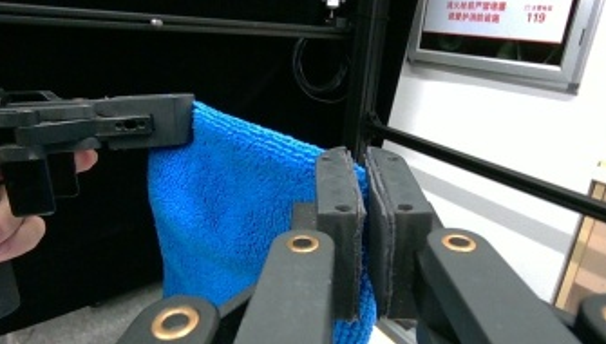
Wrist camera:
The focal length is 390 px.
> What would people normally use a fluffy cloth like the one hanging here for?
Wiping or drying things
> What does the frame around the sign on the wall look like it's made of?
It looks like it's made of silvery metal.
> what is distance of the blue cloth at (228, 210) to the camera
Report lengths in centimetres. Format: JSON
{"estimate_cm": 17.5}
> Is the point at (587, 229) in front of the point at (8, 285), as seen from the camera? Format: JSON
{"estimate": false}
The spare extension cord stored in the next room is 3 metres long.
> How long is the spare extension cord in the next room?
The spare extension cord is 3 metres long.
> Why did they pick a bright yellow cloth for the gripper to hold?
It's actually blue, not yellow.
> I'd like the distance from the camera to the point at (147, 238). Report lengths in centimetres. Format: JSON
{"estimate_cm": 139.3}
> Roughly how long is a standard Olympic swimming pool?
50 metres
